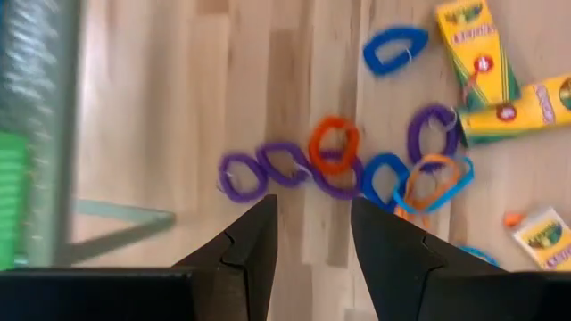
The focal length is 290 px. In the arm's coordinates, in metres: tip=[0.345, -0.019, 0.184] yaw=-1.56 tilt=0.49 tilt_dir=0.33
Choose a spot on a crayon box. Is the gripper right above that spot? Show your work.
Crayon box: pixel (488, 84)
Spot straight below the gripper: (328, 203)
Offset right in the picture ≈ 0.132 m
Offset up in the picture ≈ 0.097 m
Picture right, in the arm's axes = (cos(yaw), sin(yaw)) = (cos(-1.56), sin(-1.56)) = (0.011, -1.000)
Picture up, in the arm's axes = (-sin(yaw), cos(yaw)) = (1.000, 0.011)
Move = offset right × picture right + offset up × picture up = 0.132 × (0.011, -1.000) + 0.097 × (1.000, 0.011) = (0.098, -0.131) m
Target = tip + move = (0.345, -0.019) + (0.098, -0.131) = (0.443, -0.150) m
Distance to move = √(0.098² + (-0.131)²) = 0.164 m
Lined up (within 0.02 m)? 0.164 ≥ 0.02, so no
